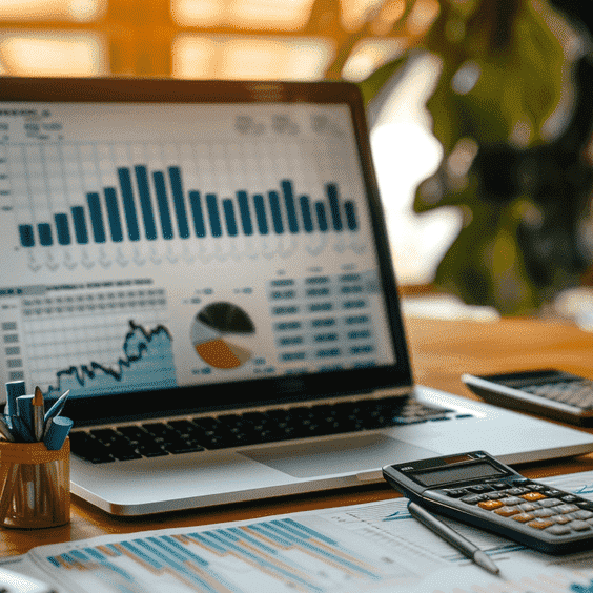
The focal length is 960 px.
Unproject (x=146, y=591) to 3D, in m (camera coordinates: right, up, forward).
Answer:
(-0.08, -0.16, 0.52)

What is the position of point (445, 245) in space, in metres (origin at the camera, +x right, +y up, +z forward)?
(0.54, 0.18, 3.51)

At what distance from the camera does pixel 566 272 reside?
8.94 ft

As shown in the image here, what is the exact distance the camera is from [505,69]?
2.51 metres

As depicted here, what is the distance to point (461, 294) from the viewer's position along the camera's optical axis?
264 centimetres

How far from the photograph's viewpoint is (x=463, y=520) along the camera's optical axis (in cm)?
62

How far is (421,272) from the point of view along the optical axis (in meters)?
3.62

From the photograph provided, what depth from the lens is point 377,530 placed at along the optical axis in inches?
24.5

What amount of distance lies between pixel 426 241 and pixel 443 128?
107 centimetres

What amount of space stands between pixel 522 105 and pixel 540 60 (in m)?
0.12

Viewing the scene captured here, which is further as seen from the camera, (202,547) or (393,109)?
(393,109)

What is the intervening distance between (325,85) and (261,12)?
240 centimetres

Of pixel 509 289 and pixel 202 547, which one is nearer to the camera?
pixel 202 547

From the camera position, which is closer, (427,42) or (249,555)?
(249,555)

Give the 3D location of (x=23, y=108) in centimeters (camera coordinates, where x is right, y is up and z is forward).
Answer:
(-26, 18, 91)

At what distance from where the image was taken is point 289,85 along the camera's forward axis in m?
1.04

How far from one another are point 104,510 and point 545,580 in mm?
293

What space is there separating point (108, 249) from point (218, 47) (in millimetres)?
2498

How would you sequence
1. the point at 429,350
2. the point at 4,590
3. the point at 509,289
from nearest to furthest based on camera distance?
the point at 4,590
the point at 429,350
the point at 509,289

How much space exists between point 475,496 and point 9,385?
322mm

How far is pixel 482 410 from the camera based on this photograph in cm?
92

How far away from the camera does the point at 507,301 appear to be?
2.63 meters

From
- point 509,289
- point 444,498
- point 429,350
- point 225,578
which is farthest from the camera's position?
point 509,289
